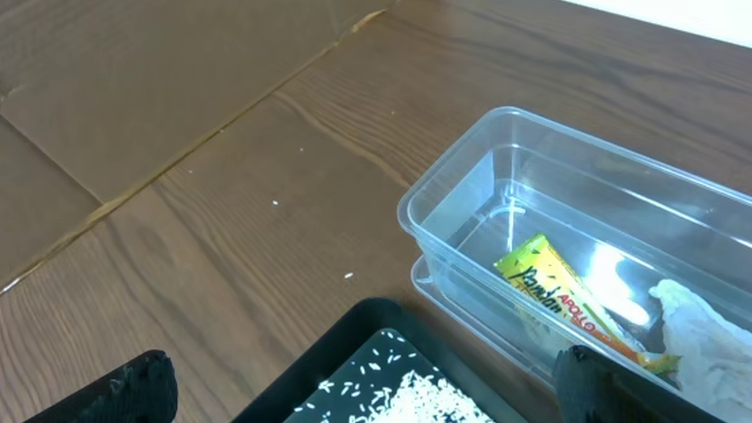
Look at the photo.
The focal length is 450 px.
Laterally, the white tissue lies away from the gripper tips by 22.8 centimetres to the right.
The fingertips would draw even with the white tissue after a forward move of 12.9 centimetres.
